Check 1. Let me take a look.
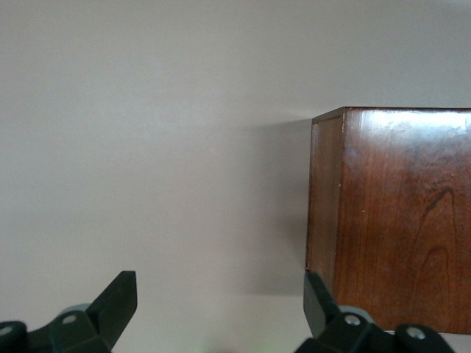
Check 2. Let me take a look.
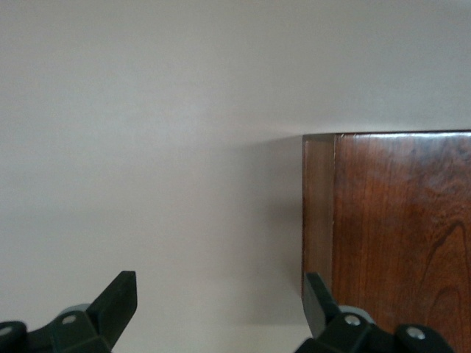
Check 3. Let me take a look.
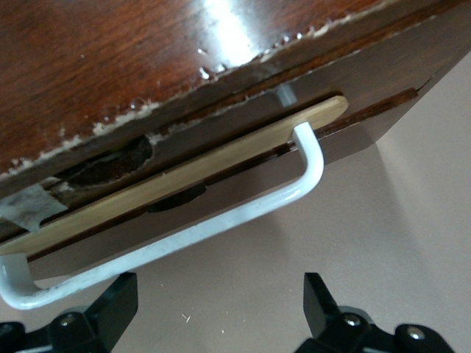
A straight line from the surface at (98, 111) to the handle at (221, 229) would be 7 centimeters long.
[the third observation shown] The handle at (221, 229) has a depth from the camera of 13 centimeters.
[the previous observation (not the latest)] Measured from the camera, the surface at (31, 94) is 57 centimeters away.
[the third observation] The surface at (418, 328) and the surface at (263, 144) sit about 9 centimeters from each other.
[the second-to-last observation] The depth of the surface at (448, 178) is 35 centimeters.
